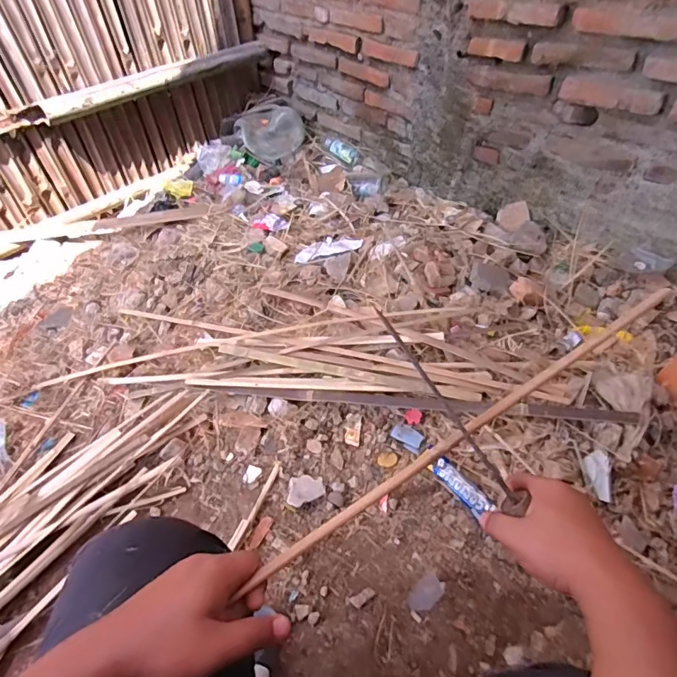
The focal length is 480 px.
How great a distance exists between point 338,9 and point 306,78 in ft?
0.930

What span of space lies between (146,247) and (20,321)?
0.380 m

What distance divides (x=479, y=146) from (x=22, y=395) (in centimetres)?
130.8

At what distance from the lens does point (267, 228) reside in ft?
4.589

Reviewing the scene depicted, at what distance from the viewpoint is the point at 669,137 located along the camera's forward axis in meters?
1.057

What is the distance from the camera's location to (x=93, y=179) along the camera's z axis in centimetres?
149.6

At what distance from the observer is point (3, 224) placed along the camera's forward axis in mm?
1358

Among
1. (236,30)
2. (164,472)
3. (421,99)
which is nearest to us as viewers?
(164,472)

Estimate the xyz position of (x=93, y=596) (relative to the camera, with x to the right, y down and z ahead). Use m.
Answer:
(-0.210, 0.221, 0.413)

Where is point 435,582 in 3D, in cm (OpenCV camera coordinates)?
(15.8, 40.0, 78.9)

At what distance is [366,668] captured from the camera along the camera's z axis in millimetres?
723

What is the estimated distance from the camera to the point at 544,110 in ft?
3.916

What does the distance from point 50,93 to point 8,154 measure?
202mm

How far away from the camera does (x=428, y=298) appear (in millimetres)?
1155

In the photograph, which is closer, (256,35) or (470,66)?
(470,66)

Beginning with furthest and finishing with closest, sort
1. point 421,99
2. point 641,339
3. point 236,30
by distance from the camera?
point 236,30 > point 421,99 > point 641,339

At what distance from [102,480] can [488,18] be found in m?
1.323

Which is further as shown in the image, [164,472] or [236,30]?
[236,30]

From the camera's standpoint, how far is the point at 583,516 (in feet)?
1.264

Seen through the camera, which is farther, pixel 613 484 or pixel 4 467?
pixel 4 467

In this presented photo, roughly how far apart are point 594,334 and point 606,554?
2.730ft

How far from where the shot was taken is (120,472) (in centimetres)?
93.0

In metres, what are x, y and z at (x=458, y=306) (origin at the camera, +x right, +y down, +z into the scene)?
(0.281, -0.074, 1.128)
